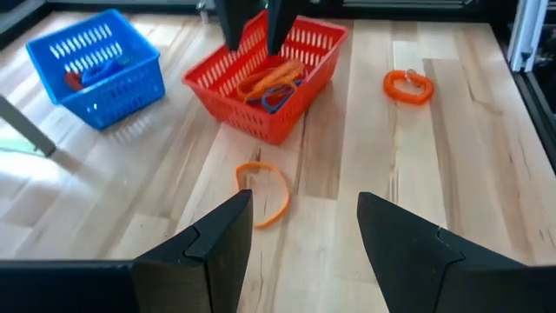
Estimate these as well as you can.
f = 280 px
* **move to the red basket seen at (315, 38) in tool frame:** right: 30 mm / up: 75 mm / forward: 255 mm
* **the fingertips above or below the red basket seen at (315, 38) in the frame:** below
